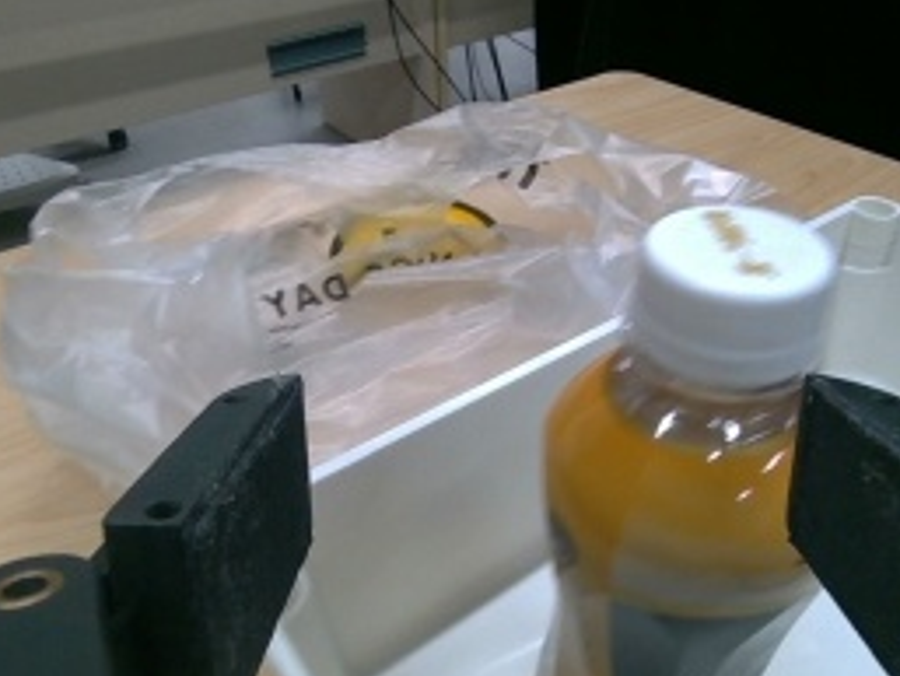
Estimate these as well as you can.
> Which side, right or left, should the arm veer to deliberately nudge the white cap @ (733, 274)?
right
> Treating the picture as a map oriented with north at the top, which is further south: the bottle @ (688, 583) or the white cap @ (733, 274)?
the bottle
